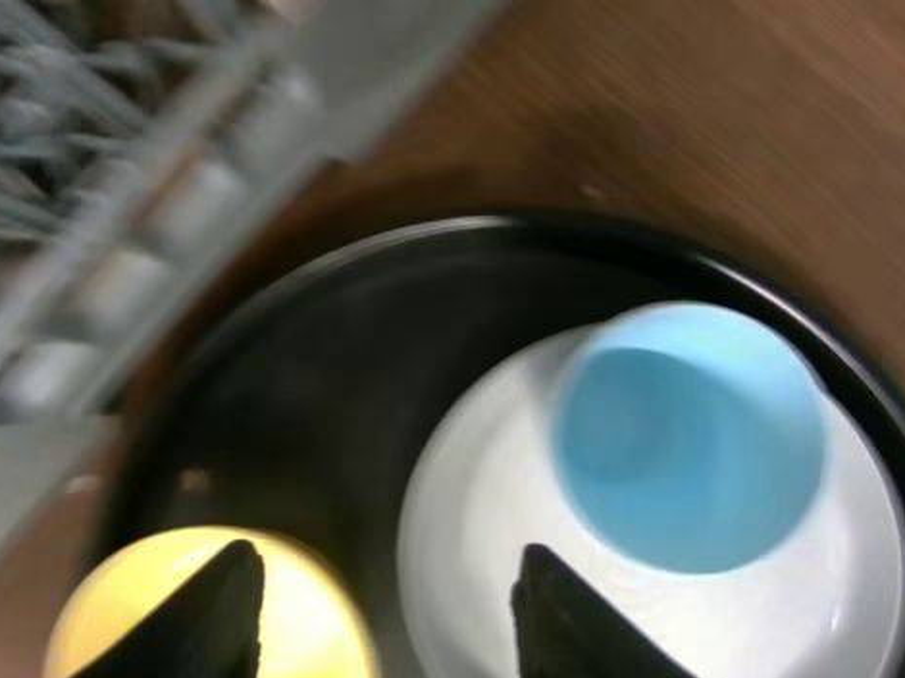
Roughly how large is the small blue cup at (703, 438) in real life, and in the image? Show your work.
Actual size ≈ 7.5 cm
Edge pixels: (551, 438), (825, 438)
Size in the image = 825 − 551 = 274 px
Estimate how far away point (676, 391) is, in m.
0.23
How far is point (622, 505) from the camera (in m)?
0.20
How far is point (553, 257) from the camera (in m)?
0.27
